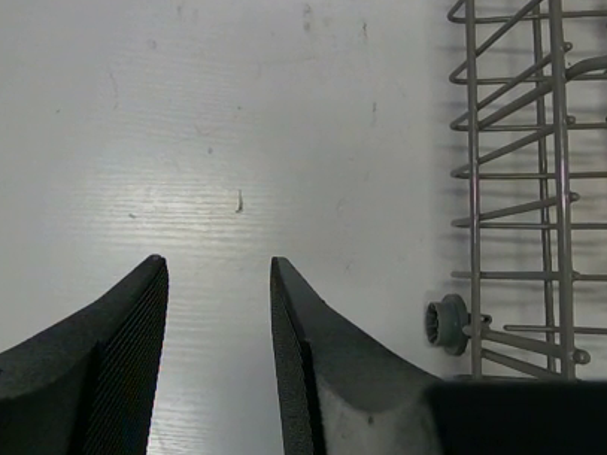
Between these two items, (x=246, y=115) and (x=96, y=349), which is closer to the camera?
(x=96, y=349)

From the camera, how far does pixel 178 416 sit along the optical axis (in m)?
0.36

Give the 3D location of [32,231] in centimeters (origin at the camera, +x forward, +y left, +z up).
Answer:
(36.0, 17.5, -0.3)

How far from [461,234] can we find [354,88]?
0.12 m

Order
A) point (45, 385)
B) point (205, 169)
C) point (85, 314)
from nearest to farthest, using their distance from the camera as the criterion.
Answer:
point (45, 385) → point (85, 314) → point (205, 169)

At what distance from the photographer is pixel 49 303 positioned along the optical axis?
35.7cm

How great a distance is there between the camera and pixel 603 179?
0.40m

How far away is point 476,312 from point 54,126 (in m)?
0.28

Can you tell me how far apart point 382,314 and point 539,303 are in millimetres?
100

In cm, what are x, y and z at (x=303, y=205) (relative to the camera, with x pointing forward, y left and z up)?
(38.1, 0.1, 1.5)

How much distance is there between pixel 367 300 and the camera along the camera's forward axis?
37.9cm

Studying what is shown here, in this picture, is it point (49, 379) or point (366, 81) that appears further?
point (366, 81)

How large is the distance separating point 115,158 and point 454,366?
252mm

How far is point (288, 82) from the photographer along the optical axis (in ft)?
1.27

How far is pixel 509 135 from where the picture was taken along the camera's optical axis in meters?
0.40

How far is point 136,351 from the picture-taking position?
108 mm

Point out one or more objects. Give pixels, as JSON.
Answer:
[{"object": "rack", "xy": [540, 135]}]

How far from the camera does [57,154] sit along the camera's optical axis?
0.37 meters
